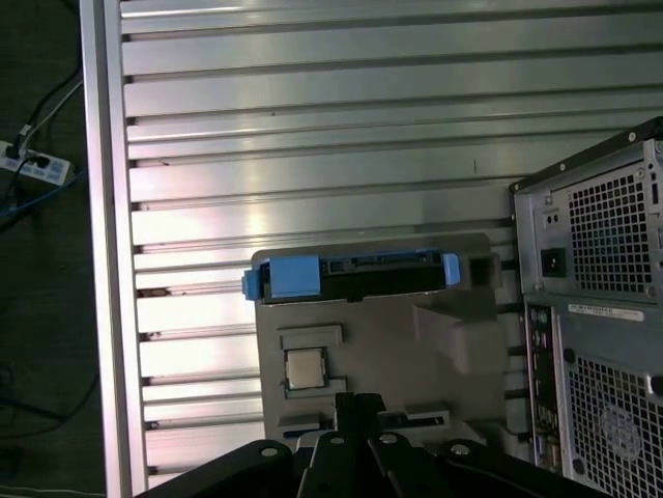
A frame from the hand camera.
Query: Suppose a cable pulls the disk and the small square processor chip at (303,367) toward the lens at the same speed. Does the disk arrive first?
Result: Yes
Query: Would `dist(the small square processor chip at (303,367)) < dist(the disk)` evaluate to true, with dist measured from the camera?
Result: No
